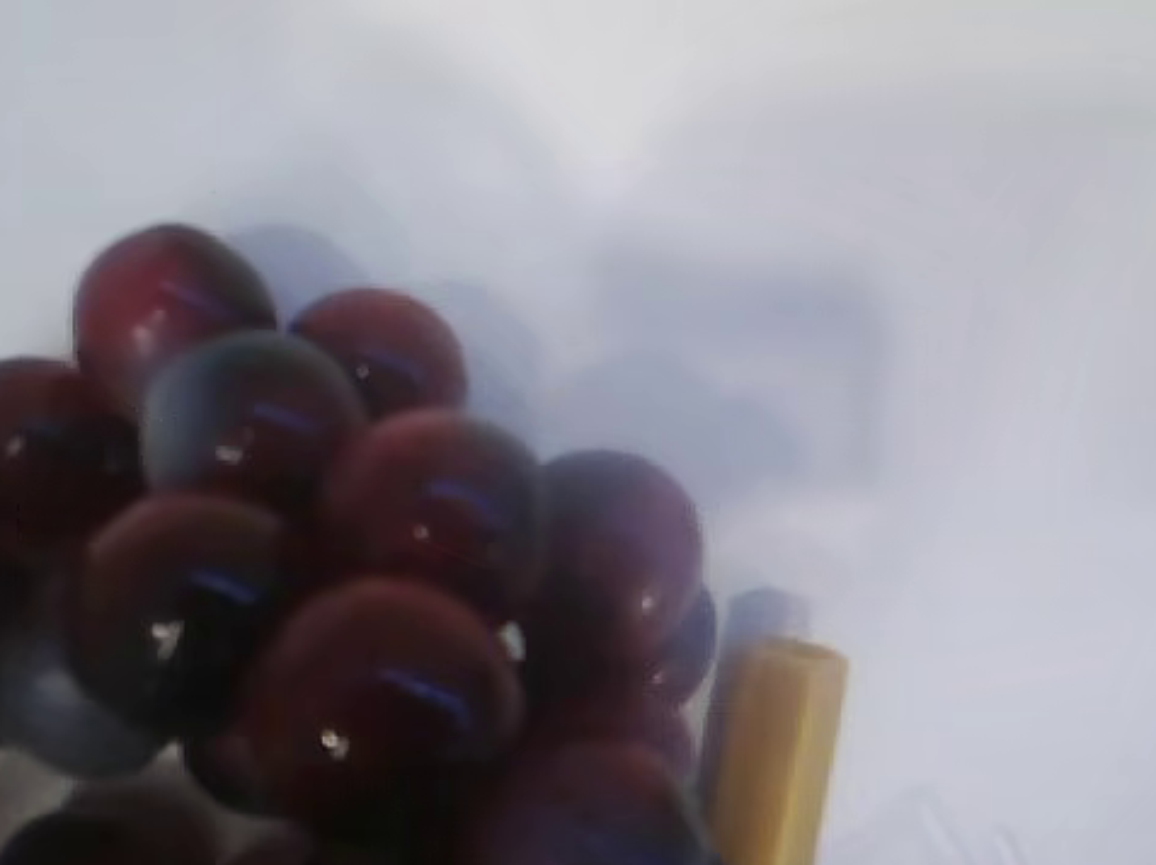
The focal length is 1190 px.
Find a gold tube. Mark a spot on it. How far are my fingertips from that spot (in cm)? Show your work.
Where the fingertips would meet: pixel (510, 856), depth ~ 12.0 cm
Gold tube: pixel (781, 691), depth ~ 14.2 cm
Forward = object depth - fingertip depth = 14.2 - 12.0 = 2.2 cm
Right of the fingertips ~ 3.3 cm
Down from the fingertips ~ -1.4 cm
Total distance = sqrt(forward**2 + right**2 + down**2) = sqrt(2.2**2 + 3.3**2 + (-1.4)**2) = 4.2 cm
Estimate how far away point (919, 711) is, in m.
0.160
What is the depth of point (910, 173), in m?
0.142
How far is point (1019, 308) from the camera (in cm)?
15.0
